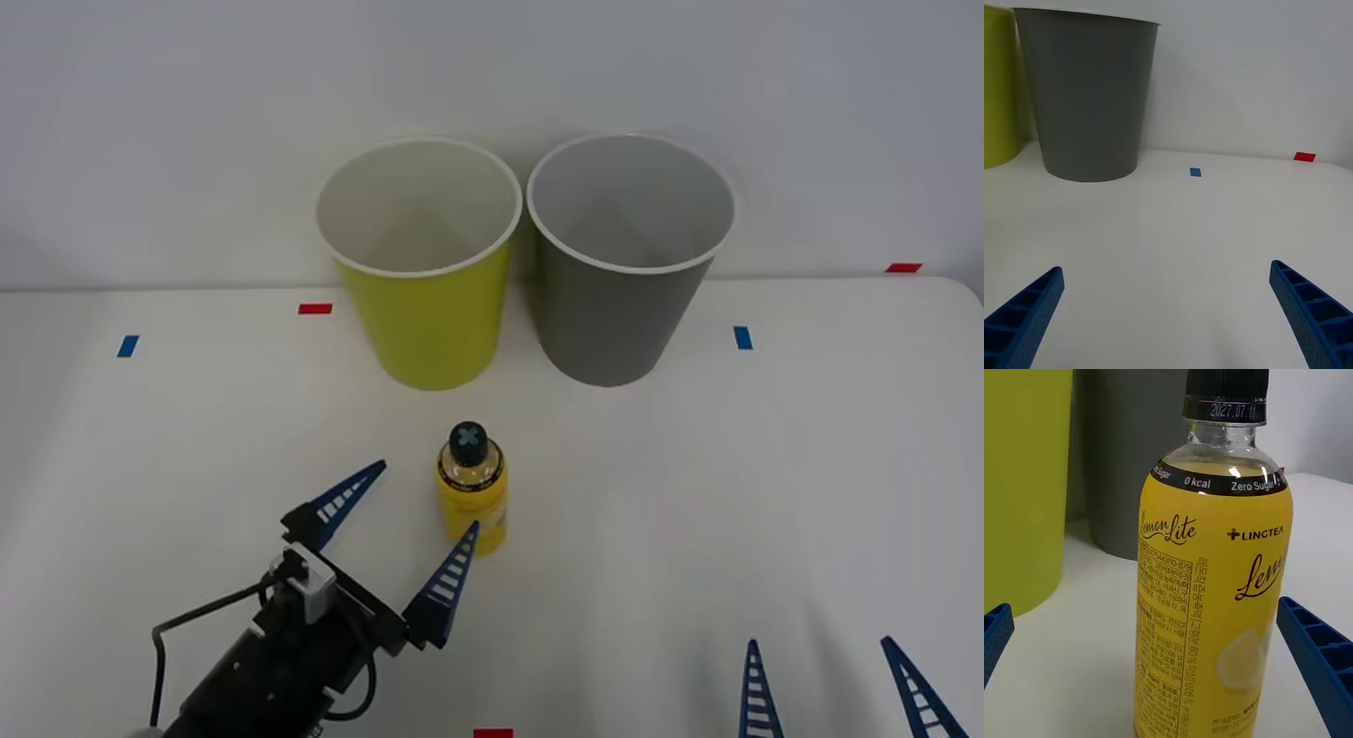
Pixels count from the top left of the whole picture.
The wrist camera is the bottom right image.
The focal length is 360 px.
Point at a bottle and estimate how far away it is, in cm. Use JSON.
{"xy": [1210, 598], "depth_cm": 13.2}
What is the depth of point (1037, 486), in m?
0.287
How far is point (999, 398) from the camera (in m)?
0.237
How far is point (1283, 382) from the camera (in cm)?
67.4
